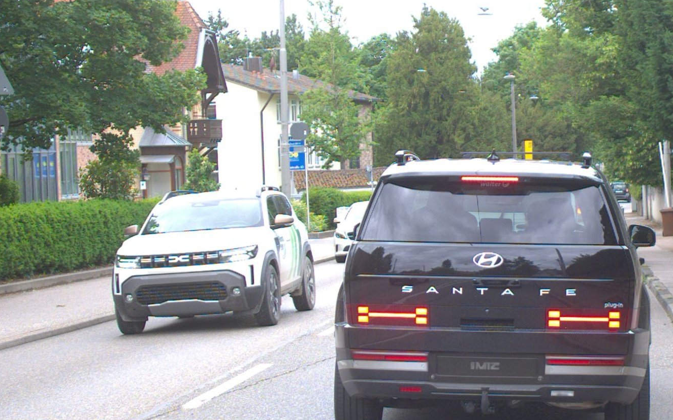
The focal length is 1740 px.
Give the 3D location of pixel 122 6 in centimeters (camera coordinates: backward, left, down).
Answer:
(-3723, 455, -430)

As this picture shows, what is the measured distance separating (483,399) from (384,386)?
561 mm

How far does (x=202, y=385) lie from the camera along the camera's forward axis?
45.1 feet

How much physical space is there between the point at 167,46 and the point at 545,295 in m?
30.4

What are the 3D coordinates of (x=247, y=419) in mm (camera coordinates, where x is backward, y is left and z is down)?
(-11773, 600, 1409)

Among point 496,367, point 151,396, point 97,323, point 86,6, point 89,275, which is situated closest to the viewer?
point 496,367

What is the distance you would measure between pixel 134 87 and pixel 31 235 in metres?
11.7

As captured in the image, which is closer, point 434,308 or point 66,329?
point 434,308

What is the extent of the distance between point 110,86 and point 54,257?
8.71m

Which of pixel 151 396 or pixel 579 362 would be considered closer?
pixel 579 362

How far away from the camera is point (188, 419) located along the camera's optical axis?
38.6ft

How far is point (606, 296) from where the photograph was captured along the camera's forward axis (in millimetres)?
9375

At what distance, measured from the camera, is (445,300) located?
374 inches

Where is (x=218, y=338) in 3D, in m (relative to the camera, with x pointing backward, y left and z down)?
(-18.72, 1.26, 1.37)

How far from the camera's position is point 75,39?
119 ft

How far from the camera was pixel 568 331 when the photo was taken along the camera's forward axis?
9.44m

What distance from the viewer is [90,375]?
15.2 m

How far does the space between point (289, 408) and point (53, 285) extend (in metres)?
18.1

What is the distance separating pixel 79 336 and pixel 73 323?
110cm

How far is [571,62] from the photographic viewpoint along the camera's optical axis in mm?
67893

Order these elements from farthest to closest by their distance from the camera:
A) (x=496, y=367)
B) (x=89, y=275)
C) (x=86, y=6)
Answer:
(x=86, y=6) → (x=89, y=275) → (x=496, y=367)

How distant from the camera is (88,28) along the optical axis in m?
36.4

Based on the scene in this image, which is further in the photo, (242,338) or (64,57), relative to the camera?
(64,57)
